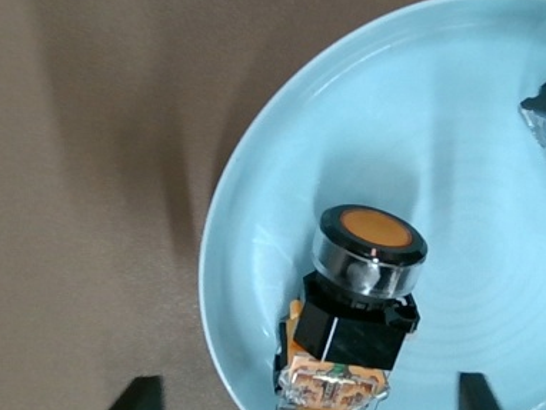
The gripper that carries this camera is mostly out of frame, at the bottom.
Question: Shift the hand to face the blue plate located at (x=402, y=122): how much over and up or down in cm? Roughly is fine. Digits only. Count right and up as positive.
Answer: [3, 8]

